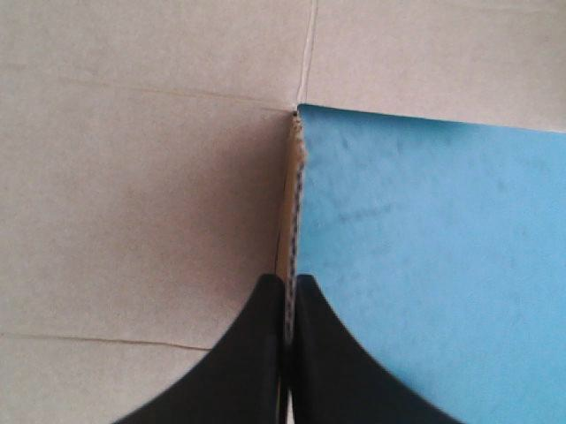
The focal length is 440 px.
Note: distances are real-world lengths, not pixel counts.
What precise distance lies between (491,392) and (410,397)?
0.18 m

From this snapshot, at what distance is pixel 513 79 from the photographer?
0.655 feet

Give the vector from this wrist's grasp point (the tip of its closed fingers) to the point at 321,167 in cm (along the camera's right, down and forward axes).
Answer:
(1.6, -4.3, 6.7)

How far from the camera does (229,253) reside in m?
0.19

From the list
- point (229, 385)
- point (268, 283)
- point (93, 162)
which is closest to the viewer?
point (229, 385)

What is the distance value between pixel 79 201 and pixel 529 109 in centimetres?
20.1

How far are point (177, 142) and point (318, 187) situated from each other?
63 mm

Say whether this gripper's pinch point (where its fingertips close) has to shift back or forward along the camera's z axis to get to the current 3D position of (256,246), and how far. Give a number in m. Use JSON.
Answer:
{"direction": "forward", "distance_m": 0.066}

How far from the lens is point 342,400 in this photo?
65 millimetres

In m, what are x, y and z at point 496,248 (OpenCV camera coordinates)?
(0.101, 0.027, 0.208)

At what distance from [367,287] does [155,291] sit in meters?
0.09

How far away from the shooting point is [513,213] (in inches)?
8.15

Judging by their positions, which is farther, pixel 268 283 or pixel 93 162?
pixel 93 162

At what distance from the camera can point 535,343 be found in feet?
0.71

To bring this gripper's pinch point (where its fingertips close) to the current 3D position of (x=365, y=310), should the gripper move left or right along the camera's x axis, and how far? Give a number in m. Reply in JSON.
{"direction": "right", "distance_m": 0.037}

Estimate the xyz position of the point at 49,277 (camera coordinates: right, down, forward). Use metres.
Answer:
(-0.092, 0.035, 0.176)

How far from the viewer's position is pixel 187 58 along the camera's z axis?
0.581 feet

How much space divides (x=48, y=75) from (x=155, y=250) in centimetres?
8.0

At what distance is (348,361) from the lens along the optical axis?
0.256 feet

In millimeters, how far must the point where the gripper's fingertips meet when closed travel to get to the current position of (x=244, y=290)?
71

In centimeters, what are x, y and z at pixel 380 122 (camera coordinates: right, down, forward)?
(4.4, -3.0, 19.2)

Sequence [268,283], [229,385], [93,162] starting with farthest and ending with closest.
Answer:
[93,162]
[268,283]
[229,385]

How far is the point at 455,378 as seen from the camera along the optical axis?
0.21m

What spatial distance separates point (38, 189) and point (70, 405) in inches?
3.55

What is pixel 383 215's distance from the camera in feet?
0.65

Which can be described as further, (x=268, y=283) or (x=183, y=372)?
(x=183, y=372)
